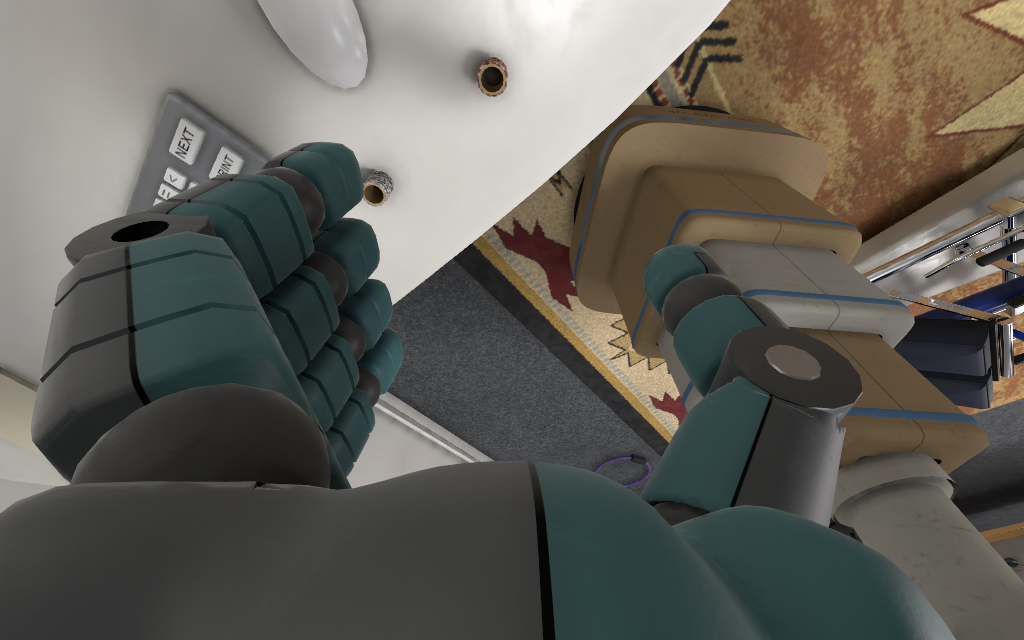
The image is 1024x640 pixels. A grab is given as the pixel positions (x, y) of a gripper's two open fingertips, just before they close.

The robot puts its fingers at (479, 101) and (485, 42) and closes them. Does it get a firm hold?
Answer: Yes

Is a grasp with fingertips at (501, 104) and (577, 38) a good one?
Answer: No

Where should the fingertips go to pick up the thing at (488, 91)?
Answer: [[464, 67], [520, 81]]

